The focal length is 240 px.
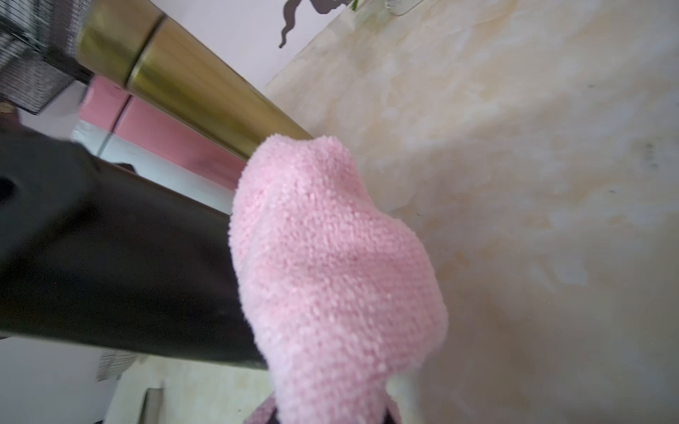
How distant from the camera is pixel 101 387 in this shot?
1.785 ft

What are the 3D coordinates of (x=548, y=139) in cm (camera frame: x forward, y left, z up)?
(15.5, -14.2, 3.9)

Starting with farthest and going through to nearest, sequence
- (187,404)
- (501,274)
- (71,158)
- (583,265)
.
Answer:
(187,404), (501,274), (583,265), (71,158)

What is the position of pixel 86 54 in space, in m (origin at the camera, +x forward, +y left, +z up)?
(0.158, 0.163, 0.093)

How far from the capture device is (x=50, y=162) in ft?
0.226

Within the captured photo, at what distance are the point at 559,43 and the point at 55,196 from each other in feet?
0.942

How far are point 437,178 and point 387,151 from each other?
66mm

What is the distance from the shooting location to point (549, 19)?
18.4 cm

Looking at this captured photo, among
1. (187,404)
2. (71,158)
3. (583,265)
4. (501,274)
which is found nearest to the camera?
(71,158)

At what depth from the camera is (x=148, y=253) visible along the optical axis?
3.34 inches

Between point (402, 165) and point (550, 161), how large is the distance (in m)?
0.104

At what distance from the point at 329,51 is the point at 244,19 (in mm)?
243

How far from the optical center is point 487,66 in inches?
8.07

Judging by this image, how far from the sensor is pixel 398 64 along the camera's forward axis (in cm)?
28.6

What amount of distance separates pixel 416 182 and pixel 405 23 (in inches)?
8.80

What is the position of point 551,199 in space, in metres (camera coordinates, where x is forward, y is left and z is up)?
(0.142, -0.133, 0.003)

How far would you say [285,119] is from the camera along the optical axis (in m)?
0.248

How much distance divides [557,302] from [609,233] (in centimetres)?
4.2

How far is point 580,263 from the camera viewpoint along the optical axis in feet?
0.409

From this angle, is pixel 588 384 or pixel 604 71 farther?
pixel 604 71

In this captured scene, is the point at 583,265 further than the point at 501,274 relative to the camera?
No

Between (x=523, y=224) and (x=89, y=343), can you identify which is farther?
(x=523, y=224)

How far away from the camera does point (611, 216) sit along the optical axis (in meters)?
0.124
